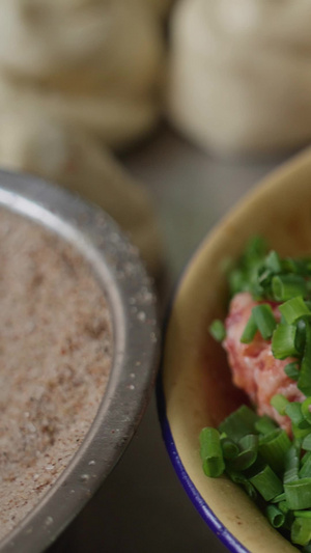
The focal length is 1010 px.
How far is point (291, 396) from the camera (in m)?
0.222
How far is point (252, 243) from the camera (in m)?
0.271
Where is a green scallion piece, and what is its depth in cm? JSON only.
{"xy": [211, 452], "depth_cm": 21.7}
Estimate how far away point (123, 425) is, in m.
0.212
